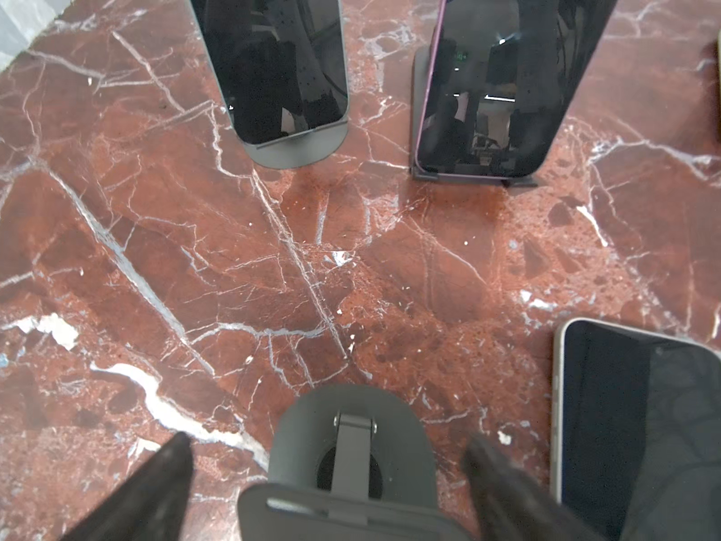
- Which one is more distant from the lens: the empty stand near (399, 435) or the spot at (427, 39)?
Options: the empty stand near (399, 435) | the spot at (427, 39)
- the spot at (427, 39)
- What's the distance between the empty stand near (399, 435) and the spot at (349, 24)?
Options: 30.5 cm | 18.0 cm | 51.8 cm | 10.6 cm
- 30.5 cm
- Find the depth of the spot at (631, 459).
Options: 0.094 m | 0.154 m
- 0.154 m
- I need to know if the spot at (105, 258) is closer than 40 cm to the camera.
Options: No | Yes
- Yes
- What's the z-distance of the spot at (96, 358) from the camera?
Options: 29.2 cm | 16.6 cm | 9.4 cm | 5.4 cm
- 16.6 cm
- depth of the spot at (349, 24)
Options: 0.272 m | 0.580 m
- 0.272 m
